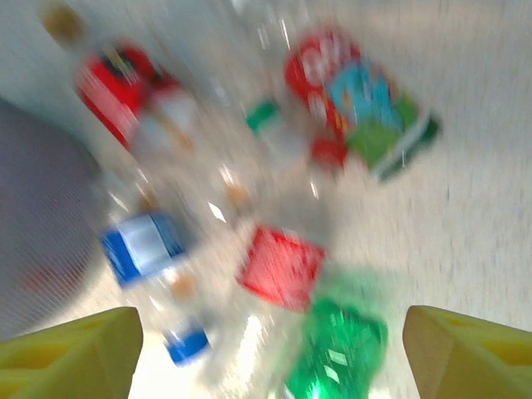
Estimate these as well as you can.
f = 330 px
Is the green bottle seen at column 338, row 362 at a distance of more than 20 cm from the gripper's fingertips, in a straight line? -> No
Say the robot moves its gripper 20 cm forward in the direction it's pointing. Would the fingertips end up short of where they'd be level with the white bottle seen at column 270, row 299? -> No
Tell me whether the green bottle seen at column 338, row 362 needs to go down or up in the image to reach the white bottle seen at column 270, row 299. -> Up
